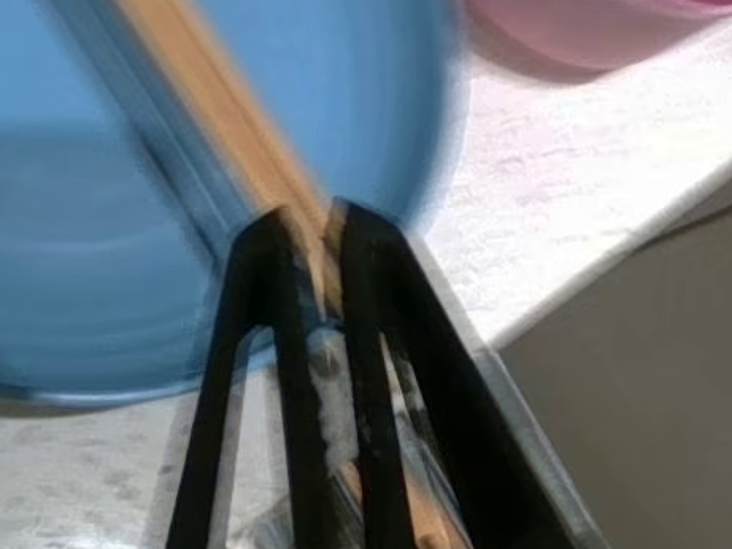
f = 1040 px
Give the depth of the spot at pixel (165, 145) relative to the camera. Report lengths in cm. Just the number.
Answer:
25.9
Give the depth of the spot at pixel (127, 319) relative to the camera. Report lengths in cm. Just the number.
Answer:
24.0
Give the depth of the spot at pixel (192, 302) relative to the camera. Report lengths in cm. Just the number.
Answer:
24.7
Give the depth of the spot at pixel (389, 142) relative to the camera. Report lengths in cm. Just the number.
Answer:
27.2
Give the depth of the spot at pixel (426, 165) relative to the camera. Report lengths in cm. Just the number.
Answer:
26.4
